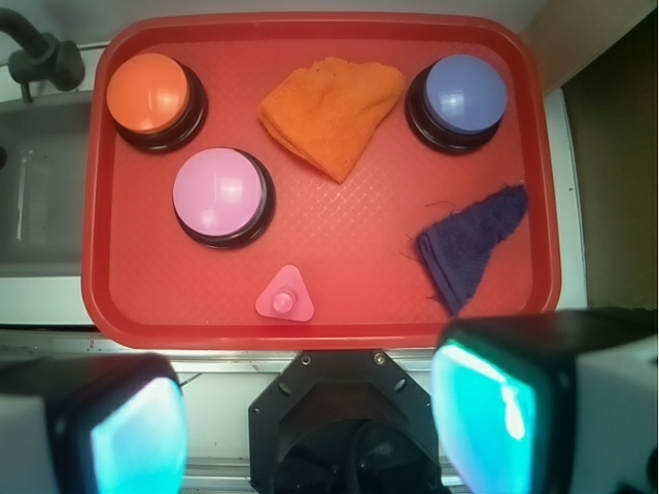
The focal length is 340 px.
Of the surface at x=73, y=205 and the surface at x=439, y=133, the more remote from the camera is the surface at x=73, y=205.
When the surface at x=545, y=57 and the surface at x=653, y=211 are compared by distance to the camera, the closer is the surface at x=653, y=211.
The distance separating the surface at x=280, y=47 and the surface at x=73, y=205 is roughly 10 inches.
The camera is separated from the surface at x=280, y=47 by 12 inches.
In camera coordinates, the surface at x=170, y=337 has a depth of 11 inches.
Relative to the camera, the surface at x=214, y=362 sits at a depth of 11 inches.
